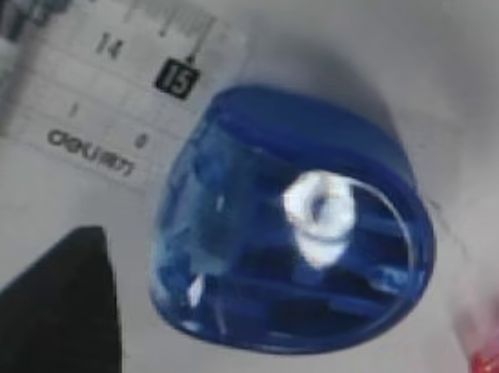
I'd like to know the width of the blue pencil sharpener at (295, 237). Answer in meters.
0.040
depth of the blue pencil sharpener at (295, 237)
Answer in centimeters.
13.0
